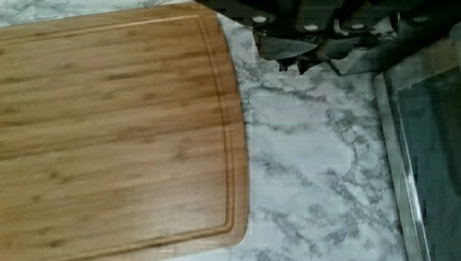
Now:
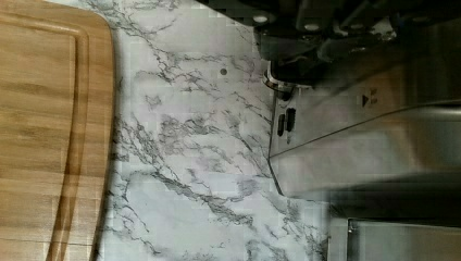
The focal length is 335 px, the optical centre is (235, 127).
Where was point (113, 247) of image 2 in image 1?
[252, 132]
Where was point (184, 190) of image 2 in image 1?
[280, 91]
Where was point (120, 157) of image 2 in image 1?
[239, 82]
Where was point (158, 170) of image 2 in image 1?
[262, 83]
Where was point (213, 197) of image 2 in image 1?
[298, 91]
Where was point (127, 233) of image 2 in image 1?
[256, 122]
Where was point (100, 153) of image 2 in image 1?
[231, 80]
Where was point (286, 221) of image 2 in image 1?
[347, 93]
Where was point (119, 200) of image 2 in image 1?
[247, 105]
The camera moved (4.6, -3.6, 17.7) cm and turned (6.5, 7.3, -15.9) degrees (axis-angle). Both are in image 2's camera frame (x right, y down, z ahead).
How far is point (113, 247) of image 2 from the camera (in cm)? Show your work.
Same point in image 1: (252, 132)
Lens distortion: small
Without the rotation = (252, 132) rotated by (-6.5, -7.3, 15.9) degrees = (202, 168)
Shift in x = 202 − 113 = 89 px
Pixels from centre = 202 − 235 = -33 px
Depth = (focal length × move right − pixels from centre × move ahead) ÷ shift = (335 × 4.6 − (-33) × 17.7) ÷ 89 = (1541 − (-584.1)) ÷ 89 = 2125.1 ÷ 89 = 23.9 cm
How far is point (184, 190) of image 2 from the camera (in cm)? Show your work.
Same point in image 1: (280, 91)
Lens distortion: small
Without the rotation = (280, 91) rotated by (-6.5, -7.3, 15.9) degrees = (240, 137)
Shift in x = 240 − 184 = 56 px
Pixels from centre = 240 − 235 = 5 px
Depth = (focal length × move right − pixels from centre × move ahead) ÷ shift = (335 × 4.6 − 5 × 17.7) ÷ 56 = (1541 − 88.5) ÷ 56 = 1452.5 ÷ 56 = 25.9 cm
